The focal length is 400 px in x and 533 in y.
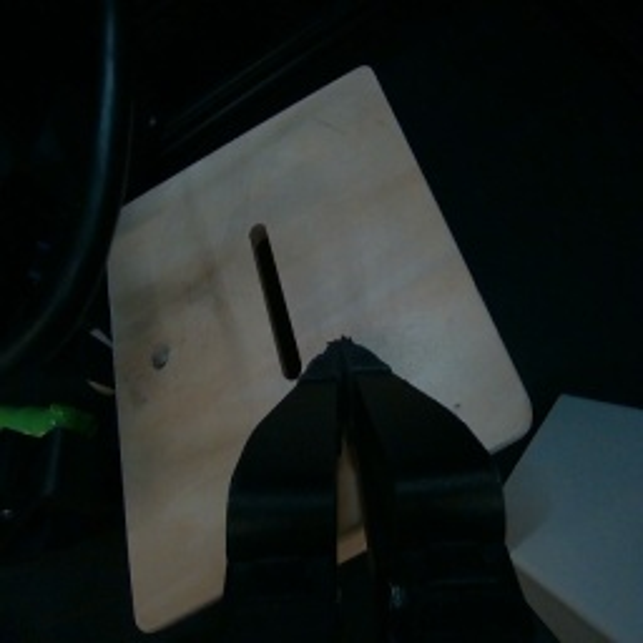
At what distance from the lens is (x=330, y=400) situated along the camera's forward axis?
3.98 inches

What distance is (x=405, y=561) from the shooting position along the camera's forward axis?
2.89 inches

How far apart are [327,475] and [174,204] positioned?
147 millimetres

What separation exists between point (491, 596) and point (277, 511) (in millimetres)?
39

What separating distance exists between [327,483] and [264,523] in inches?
0.50

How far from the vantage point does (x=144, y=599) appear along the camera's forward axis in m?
0.135

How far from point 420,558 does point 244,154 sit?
15.8cm

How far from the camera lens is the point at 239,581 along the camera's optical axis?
7.0cm

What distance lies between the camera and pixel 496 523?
7.2cm

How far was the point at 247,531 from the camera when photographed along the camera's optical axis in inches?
2.78

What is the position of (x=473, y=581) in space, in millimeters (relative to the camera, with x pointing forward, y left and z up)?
(69, -27, -35)

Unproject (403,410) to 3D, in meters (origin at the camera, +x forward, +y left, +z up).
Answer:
(0.095, -0.019, -0.016)

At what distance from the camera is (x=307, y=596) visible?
6.8 cm

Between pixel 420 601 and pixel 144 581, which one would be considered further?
pixel 144 581

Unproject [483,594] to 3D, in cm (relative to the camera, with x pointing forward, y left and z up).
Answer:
(6.8, -2.8, -3.6)

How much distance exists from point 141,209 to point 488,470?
0.580 feet

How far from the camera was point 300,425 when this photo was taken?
0.297ft

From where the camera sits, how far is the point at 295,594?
0.069 metres
